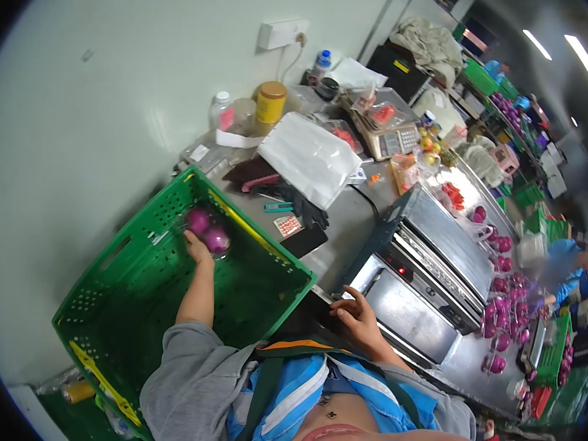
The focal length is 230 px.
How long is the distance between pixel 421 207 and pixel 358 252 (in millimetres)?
249

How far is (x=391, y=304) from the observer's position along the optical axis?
21.58 inches

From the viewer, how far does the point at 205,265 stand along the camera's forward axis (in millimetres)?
510

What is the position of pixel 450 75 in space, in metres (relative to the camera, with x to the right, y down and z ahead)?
(1.343, -1.264, 1.301)

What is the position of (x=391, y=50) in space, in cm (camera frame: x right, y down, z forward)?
(73.1, -131.2, 125.4)

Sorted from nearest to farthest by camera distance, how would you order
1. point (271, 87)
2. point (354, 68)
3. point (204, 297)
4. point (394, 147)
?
1. point (204, 297)
2. point (271, 87)
3. point (394, 147)
4. point (354, 68)

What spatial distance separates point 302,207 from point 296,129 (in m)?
0.238

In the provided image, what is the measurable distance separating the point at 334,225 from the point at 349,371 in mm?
515

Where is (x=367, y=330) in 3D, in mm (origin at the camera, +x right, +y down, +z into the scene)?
(134, 207, 369)

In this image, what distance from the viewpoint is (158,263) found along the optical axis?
58.9 cm

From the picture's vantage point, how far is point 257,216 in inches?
26.68

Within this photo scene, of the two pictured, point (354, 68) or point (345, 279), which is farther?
point (354, 68)

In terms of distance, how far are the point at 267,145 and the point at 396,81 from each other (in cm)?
141.4

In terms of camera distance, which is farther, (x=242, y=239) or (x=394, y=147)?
(x=394, y=147)

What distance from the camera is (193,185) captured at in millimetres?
558

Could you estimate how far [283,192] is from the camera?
692 millimetres

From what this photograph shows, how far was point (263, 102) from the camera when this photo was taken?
2.451 feet

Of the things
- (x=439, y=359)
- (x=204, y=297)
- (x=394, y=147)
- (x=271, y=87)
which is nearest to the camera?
(x=204, y=297)

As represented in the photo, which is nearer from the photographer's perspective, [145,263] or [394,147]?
[145,263]

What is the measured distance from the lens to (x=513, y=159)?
52.15 inches

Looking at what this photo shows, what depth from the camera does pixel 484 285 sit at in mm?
576

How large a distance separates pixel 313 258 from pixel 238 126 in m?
0.536

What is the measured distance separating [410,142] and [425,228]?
1.781 feet
